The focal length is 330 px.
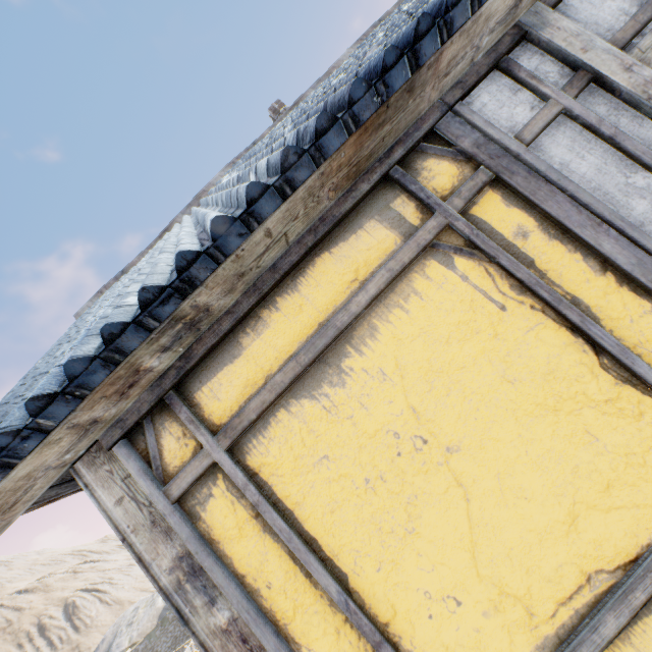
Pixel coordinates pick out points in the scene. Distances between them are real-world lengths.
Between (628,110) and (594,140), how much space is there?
9.9 inches

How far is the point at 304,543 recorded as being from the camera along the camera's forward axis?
160 cm

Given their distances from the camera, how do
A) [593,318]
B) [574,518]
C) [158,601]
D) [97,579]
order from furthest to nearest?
[97,579]
[158,601]
[593,318]
[574,518]

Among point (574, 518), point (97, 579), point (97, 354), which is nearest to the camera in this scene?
point (97, 354)

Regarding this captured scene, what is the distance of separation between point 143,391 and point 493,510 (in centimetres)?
181

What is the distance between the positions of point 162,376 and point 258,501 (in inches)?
33.1

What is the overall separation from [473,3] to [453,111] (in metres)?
0.56

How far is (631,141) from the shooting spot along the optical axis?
1.73 m

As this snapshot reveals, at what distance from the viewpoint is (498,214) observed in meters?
1.78

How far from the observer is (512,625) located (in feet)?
4.85

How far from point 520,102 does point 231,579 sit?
9.85ft

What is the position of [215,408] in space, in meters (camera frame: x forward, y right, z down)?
(1.78, -0.60, 0.45)

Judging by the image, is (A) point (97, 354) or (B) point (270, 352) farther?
(B) point (270, 352)

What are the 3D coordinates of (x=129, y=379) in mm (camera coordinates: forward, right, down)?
(1462, -879, 240)

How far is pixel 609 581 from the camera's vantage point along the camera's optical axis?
146 centimetres

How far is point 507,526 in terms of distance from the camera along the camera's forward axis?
1.54 metres

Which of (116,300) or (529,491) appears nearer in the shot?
(529,491)

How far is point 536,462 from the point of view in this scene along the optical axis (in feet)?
5.16

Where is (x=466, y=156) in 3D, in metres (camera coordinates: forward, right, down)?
(1.84, 0.79, -0.96)

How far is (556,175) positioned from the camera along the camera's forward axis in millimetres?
1745

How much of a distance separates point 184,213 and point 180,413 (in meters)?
4.35

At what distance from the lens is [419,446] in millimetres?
1640

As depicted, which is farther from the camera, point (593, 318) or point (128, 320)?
point (593, 318)
